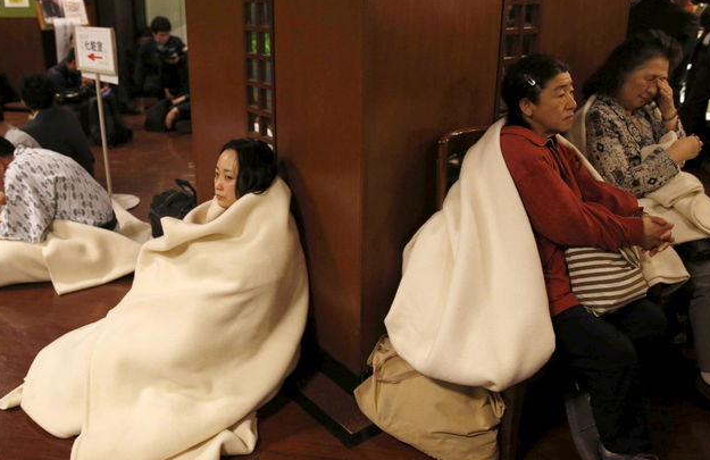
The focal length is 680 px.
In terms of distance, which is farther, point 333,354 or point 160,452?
point 333,354

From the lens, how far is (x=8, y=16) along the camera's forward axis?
27.3ft

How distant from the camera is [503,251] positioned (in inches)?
80.7

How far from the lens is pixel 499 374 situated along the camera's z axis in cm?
199

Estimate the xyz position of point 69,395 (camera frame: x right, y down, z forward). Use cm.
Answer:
(-104, 61, 244)

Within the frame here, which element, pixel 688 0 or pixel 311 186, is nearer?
pixel 311 186

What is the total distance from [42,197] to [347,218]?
190cm

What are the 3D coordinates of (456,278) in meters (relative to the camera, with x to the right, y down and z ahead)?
(0.31, 0.15, 2.06)

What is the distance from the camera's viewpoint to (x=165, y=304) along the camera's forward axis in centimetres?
244

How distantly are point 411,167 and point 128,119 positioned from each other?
668cm

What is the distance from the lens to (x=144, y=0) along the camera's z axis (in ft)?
31.9

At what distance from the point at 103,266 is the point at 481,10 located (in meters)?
2.40

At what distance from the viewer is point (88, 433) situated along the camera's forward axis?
2275 mm

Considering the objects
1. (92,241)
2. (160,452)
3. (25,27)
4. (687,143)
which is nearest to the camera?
(160,452)

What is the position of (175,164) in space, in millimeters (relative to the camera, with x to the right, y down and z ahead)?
(-1636, -601, 6092)

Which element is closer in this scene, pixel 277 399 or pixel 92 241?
pixel 277 399

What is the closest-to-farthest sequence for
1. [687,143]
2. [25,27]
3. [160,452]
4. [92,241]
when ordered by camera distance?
1. [160,452]
2. [687,143]
3. [92,241]
4. [25,27]

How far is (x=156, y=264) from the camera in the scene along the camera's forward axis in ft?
8.64

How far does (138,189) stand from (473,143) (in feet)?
11.6

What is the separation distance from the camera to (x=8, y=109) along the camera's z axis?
8.56 metres

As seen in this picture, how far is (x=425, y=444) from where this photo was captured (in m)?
2.27

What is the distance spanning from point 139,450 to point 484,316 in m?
1.20

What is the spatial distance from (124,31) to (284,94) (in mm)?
7692
